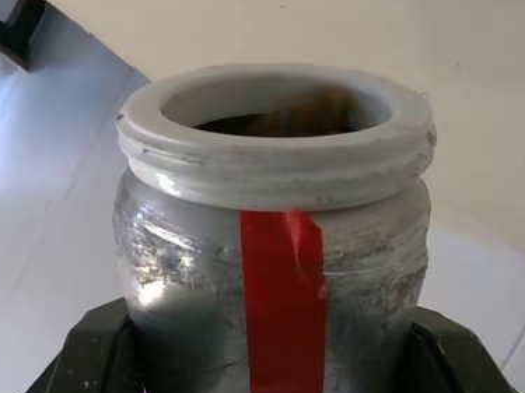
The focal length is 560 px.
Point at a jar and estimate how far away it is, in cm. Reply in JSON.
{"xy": [272, 253], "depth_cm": 6.4}
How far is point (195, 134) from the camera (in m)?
0.065
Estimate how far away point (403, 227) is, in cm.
6.7
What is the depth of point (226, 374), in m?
0.073
